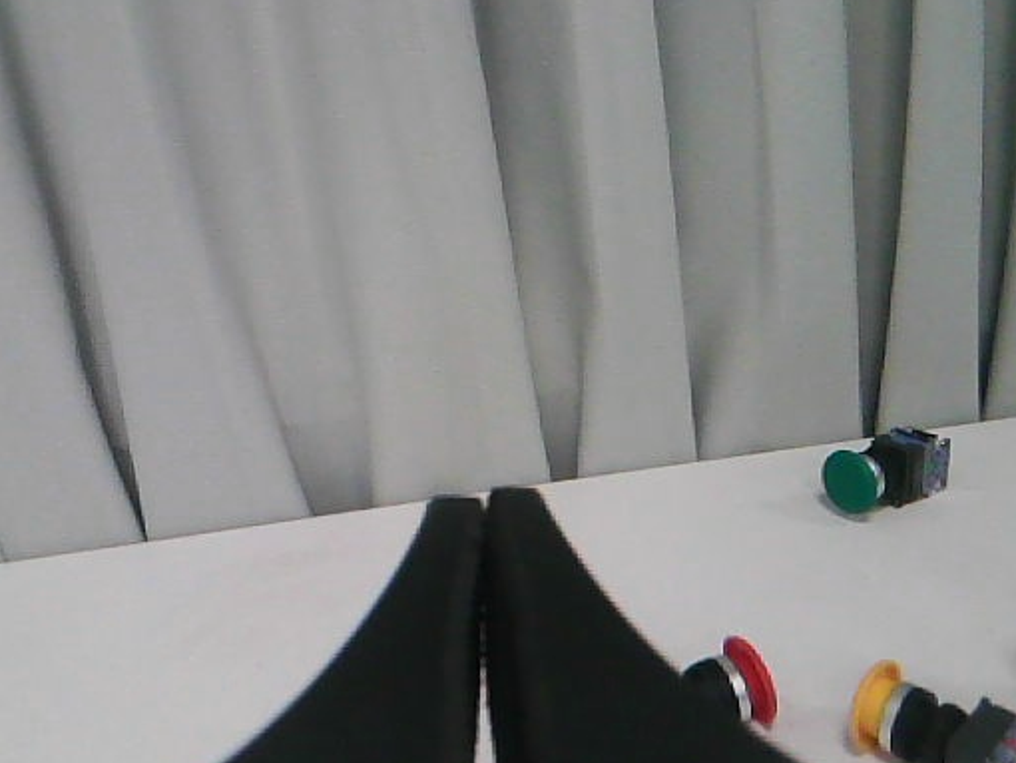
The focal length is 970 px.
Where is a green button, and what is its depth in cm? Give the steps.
Position in the image: (851, 473)
Edge pixels: (823, 482), (883, 482)
Apparent size = 883 - 823 = 60 px
True size: about 3.4 cm
Distance = focal length * true size / apparent size = 970 * 3.4 / 60 = 55.0 cm
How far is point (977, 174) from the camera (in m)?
0.62
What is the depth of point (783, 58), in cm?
58.6
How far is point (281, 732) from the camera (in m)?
0.07
